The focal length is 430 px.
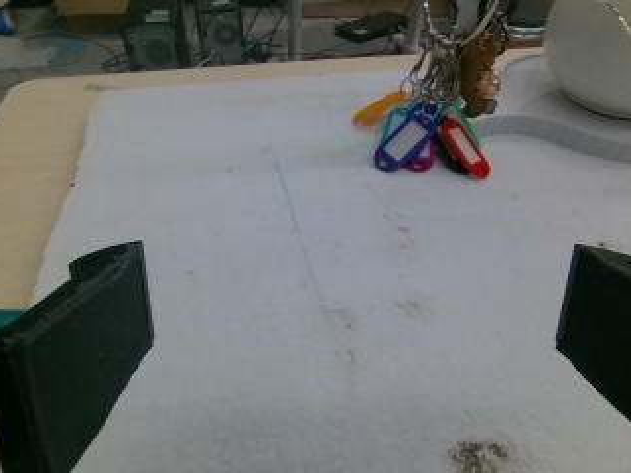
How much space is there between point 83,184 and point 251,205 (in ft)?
0.366

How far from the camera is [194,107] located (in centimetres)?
34.7

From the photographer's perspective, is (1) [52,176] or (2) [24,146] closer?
(1) [52,176]

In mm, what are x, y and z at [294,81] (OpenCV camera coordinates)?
(-19, -140, 386)

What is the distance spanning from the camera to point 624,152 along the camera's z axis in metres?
0.308

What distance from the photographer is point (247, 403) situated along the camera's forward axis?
17.5cm

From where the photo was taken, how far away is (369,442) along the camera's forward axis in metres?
0.165

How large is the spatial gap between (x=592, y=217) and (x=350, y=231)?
0.503 feet

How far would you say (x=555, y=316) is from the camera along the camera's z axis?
21.1 centimetres

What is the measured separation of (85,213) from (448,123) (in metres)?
0.241

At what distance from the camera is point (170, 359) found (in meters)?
0.187

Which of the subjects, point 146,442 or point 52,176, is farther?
point 52,176

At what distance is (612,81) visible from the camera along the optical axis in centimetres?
30.0

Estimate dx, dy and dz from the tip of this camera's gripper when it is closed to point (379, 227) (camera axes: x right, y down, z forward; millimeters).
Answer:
(29, -13, 138)

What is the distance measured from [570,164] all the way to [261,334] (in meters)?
0.254

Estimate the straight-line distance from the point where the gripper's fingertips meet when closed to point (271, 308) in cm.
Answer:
10.4

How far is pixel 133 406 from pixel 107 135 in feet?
0.716

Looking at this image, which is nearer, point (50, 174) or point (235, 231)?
point (235, 231)

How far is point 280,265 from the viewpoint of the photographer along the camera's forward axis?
229mm

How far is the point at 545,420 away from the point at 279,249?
14.7 cm

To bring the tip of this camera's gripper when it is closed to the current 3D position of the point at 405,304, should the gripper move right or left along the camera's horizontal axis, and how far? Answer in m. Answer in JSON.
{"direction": "right", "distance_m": 0.036}

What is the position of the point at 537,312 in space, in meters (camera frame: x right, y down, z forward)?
(0.110, 0.038, 0.212)

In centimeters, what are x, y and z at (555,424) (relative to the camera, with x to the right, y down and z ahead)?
(9.7, 7.6, 17.3)

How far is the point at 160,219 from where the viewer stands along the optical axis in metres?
0.251

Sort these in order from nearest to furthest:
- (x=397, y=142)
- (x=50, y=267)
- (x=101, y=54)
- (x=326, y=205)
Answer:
(x=50, y=267) → (x=326, y=205) → (x=397, y=142) → (x=101, y=54)

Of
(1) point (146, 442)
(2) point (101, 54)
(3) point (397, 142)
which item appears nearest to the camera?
(1) point (146, 442)

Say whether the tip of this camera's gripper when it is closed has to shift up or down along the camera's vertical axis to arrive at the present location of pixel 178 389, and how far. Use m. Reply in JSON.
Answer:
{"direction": "down", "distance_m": 0.056}
